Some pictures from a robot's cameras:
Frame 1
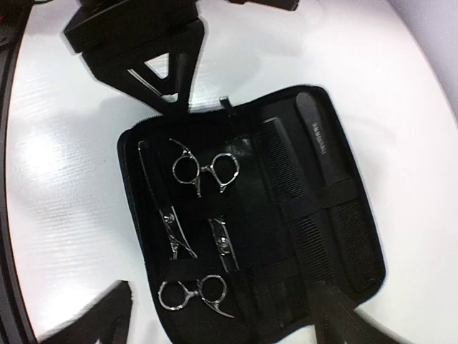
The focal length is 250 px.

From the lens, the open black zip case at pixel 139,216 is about 19 centimeters away.
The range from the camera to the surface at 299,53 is 27 centimeters.
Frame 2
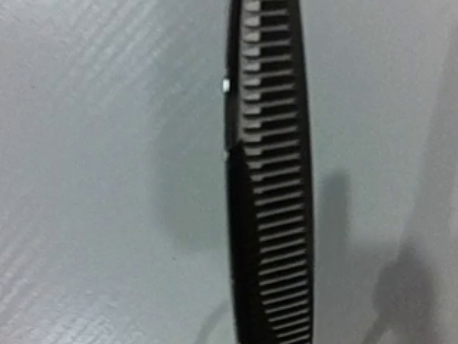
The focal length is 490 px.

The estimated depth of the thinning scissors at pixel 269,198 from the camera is 8 centimeters.
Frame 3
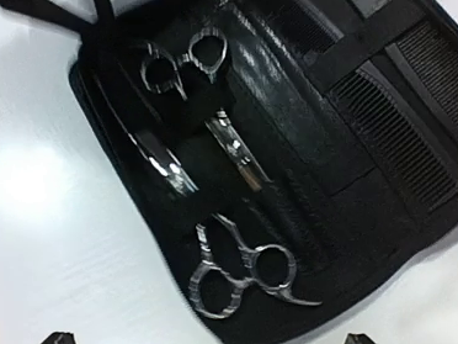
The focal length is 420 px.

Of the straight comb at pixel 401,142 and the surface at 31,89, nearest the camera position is the straight comb at pixel 401,142.
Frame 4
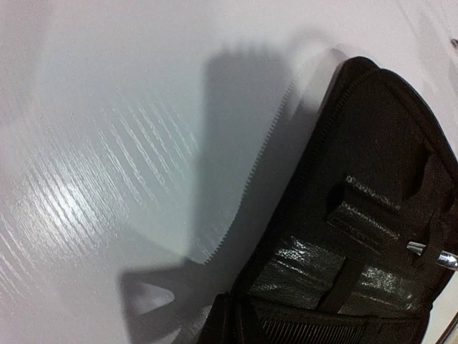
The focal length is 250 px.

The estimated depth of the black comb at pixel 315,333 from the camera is 10 centimeters.
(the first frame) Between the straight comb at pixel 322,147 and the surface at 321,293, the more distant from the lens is the straight comb at pixel 322,147.
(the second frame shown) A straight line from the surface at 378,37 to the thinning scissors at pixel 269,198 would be 9 centimeters long.
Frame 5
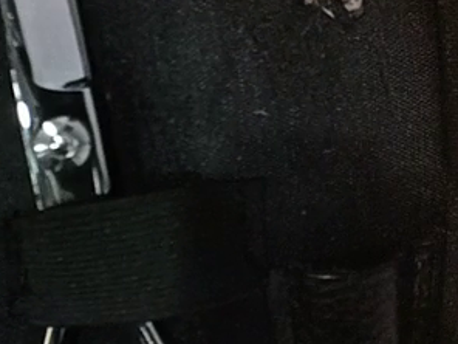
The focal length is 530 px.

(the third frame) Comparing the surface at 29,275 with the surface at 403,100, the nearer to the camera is the surface at 403,100.
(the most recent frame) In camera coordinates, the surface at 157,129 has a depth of 8 centimeters.
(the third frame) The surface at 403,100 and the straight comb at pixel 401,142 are 2 centimeters apart.
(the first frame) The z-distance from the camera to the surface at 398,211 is 24 centimeters.
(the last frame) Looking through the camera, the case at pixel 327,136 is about 8 centimeters away.
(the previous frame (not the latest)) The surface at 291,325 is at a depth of 10 centimeters.
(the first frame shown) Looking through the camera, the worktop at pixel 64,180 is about 19 centimeters away.
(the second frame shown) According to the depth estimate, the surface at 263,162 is 7 centimeters from the camera.
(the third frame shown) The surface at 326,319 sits 21 centimeters from the camera.
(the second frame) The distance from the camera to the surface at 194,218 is 14 centimeters.
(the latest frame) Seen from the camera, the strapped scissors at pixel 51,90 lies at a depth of 7 centimeters.
